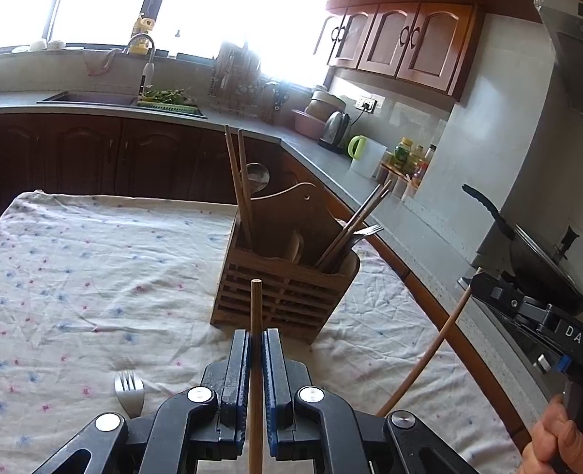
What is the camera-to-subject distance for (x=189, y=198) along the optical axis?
1.351 metres

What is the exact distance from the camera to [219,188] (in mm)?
1376

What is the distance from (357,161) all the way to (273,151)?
393 mm

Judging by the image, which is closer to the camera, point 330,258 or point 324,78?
point 330,258

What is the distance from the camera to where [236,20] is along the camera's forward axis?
60.75 inches

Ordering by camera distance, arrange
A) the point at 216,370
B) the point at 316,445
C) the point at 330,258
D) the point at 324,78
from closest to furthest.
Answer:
the point at 316,445 < the point at 216,370 < the point at 330,258 < the point at 324,78

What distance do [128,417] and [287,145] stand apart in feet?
4.018

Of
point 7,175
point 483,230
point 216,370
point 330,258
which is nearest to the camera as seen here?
point 216,370

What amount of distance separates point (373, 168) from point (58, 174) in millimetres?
1392

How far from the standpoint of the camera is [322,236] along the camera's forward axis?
1.231 feet

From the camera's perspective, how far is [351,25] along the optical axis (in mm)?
1353

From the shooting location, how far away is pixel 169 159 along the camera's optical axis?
120.4 centimetres

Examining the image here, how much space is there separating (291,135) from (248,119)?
247 millimetres

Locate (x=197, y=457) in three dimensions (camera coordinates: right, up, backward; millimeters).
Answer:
(-23, -58, -60)

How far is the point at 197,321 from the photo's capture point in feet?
1.131

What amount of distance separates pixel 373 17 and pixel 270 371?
165.5cm

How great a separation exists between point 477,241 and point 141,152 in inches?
51.92

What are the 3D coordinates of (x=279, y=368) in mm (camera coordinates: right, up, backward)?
(-3, -43, -91)

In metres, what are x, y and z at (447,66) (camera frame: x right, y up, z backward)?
(0.582, 0.619, -0.846)

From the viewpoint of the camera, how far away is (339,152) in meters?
1.580

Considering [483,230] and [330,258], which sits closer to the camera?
[330,258]

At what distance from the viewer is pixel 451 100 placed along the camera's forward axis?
2.990 ft

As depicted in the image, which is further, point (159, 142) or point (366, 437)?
point (159, 142)
